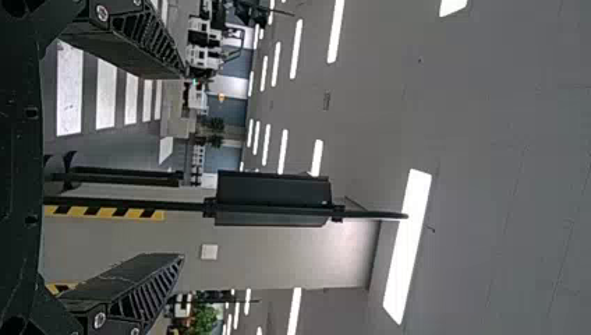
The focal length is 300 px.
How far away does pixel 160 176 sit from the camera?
2.528 metres

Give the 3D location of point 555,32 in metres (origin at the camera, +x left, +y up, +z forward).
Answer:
(-1.296, 0.666, 1.497)

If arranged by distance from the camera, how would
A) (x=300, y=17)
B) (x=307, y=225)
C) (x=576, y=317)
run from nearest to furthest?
(x=576, y=317)
(x=307, y=225)
(x=300, y=17)

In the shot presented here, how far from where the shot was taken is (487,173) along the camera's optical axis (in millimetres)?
1789

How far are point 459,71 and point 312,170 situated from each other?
2.893 m

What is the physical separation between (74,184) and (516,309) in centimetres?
302.3

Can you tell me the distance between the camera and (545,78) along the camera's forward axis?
1519 mm

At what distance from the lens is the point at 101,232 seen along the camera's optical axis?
2186 millimetres

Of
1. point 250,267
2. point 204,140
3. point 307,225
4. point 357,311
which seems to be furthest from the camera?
point 204,140

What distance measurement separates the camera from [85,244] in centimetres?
217.8

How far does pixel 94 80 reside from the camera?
269.7cm

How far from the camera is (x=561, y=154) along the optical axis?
1.421 metres

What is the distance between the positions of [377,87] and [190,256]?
2.370m

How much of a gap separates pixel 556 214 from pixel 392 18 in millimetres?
2262

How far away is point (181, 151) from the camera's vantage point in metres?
9.854

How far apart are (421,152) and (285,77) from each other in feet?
17.148

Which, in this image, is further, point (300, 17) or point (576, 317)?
point (300, 17)

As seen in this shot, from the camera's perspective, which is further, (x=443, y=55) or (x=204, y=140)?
(x=204, y=140)

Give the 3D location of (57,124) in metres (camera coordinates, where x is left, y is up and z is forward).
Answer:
(1.706, 0.294, 2.139)

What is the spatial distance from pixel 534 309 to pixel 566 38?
1.326m

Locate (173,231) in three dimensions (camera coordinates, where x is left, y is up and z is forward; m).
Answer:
(0.948, -0.503, 2.326)

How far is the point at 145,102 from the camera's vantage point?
15.217 ft

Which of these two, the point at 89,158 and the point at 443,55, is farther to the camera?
the point at 89,158
